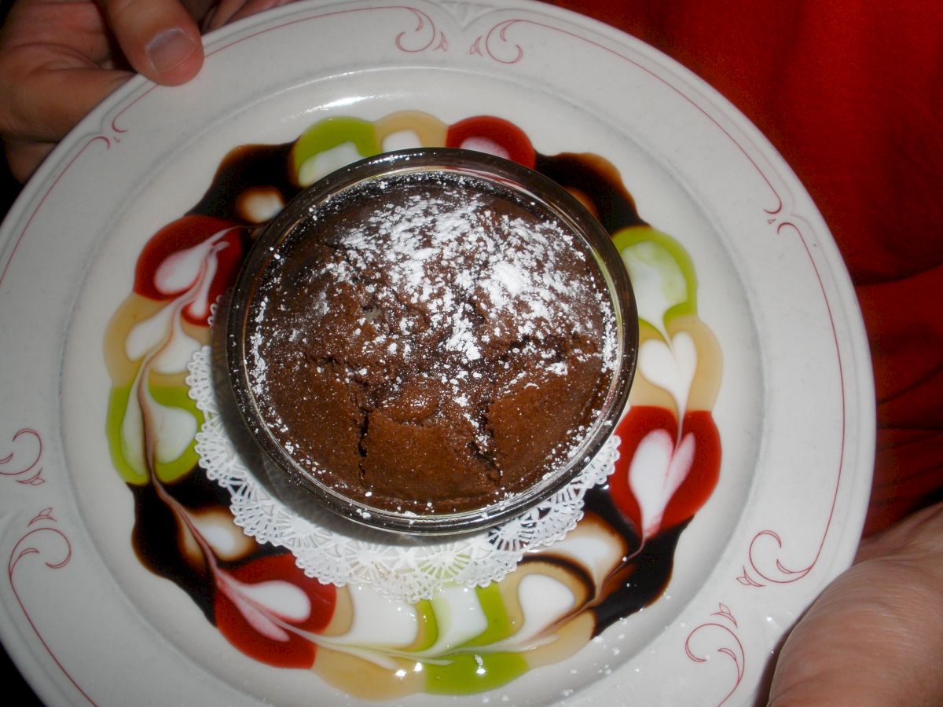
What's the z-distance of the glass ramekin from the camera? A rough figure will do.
Around 11 inches
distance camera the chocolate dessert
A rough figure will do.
Around 9 inches
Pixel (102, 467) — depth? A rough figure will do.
Around 11 inches
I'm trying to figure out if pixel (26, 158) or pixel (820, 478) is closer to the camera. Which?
Pixel (820, 478)
